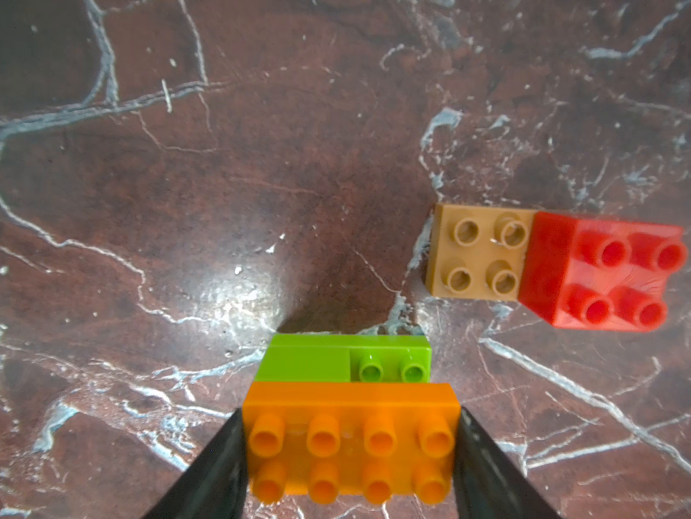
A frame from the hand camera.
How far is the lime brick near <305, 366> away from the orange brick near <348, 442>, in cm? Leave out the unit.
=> 2.5
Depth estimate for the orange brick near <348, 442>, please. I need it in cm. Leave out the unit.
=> 8.4
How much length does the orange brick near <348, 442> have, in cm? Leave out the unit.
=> 5.8
